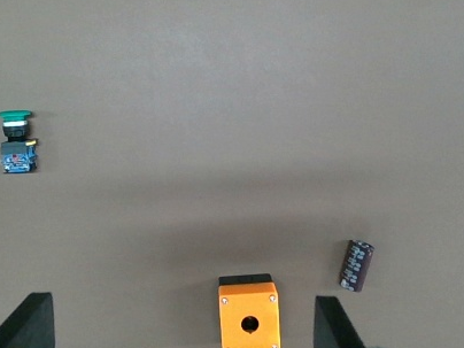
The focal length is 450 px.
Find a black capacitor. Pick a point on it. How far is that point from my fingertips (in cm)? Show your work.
Where the fingertips would meet: at (188, 307), depth: about 16.4 cm
Black capacitor: at (358, 255), depth: about 58.4 cm
Forward = object depth - fingertip depth = 58.4 - 16.4 = 42.0 cm
Right of the fingertips: about 19.7 cm
Down from the fingertips: about 8.5 cm
Straight-line distance = sqrt(forward^2 + right^2 + down^2) = sqrt(42.0^2 + 19.7^2 + 8.5^2) = 47.2 cm
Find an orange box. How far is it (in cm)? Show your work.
Location: (249, 298)
Edge pixels: (219, 316), (278, 313)
Apparent size = sqrt((278 - 219)^2 + (316 - 313)^2) = 59 px
True size: about 7.2 cm
Distance = focal length * true size / apparent size = 450 * 7.2 / 59 = 54.9 cm
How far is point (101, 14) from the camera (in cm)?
56.8
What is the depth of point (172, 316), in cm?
60.6
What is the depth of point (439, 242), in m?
0.602
